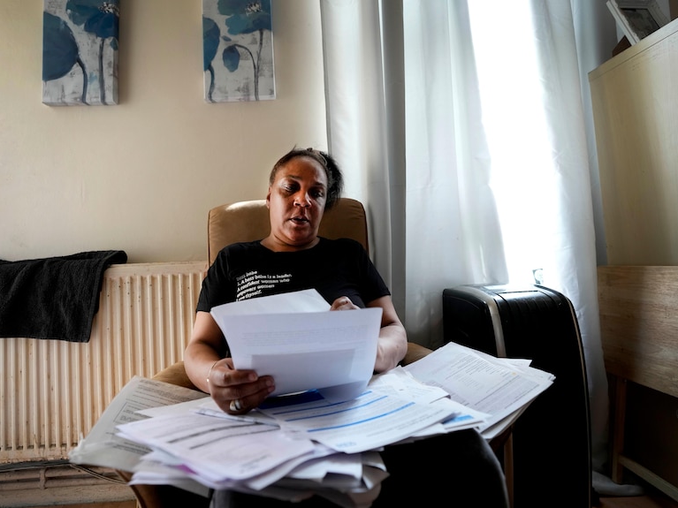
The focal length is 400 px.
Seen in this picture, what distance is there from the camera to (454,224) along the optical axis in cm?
137

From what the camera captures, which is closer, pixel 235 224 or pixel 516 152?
pixel 235 224

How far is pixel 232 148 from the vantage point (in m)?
1.41

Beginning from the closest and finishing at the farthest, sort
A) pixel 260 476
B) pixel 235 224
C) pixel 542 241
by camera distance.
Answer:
pixel 260 476
pixel 235 224
pixel 542 241

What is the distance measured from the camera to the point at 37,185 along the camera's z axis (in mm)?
1342

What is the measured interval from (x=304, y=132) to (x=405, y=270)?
0.60 metres

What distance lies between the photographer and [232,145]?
1.41m

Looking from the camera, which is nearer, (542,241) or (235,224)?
(235,224)

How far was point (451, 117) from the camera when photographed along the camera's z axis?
4.49ft

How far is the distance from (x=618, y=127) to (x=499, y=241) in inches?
20.8

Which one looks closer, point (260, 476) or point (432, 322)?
point (260, 476)

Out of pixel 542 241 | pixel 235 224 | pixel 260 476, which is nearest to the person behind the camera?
pixel 260 476

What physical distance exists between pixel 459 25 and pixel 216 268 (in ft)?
3.80

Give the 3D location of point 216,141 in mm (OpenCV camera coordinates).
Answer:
(-436, -397, 1403)

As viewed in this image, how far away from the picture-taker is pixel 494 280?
1.38m

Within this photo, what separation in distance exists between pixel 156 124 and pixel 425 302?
3.67 feet

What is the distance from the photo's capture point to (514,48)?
4.65 ft

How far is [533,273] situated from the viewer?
1366 mm

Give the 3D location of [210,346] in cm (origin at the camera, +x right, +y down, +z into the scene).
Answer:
(-28, 21, 88)

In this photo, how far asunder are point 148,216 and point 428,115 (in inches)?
40.3

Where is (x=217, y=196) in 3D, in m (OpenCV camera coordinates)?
(-0.43, -0.20, 1.40)

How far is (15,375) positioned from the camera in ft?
3.98

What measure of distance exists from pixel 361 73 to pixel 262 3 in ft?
1.43
